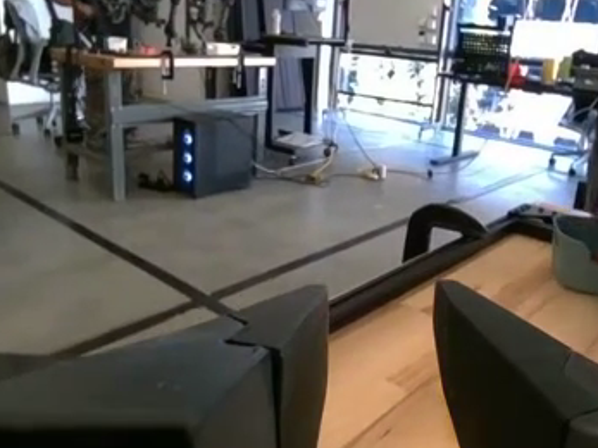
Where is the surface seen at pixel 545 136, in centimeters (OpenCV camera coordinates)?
(200.2, -70.6, 440.5)

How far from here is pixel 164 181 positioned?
11.848 ft

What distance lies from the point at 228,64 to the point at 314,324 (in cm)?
373.1

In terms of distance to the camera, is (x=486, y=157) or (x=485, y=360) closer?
(x=485, y=360)

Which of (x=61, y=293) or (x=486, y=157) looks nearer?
(x=61, y=293)

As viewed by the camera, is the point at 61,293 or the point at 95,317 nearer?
the point at 95,317

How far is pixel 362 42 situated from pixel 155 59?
7.688 feet

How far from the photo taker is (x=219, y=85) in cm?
406.9

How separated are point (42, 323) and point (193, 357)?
2.26m

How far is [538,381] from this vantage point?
2.54 inches

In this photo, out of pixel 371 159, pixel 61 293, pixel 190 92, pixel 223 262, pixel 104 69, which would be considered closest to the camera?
pixel 61 293

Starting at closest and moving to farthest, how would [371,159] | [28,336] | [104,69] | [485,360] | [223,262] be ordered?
1. [485,360]
2. [28,336]
3. [223,262]
4. [104,69]
5. [371,159]

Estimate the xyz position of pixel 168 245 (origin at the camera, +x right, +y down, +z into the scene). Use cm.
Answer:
(-64.5, 10.5, 281.1)

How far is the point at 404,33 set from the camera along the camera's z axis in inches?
185.18

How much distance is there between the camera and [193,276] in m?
2.51

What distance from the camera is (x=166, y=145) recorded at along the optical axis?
3645 mm

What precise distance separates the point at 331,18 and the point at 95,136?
87.12 inches

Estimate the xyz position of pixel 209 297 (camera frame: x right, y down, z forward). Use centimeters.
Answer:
(-36.3, 29.9, 231.7)

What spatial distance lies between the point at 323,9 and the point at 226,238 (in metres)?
2.38

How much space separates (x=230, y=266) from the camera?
2620 millimetres

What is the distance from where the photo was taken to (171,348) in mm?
63

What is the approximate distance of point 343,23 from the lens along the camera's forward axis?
4.70 metres

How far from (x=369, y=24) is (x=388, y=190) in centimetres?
185.1
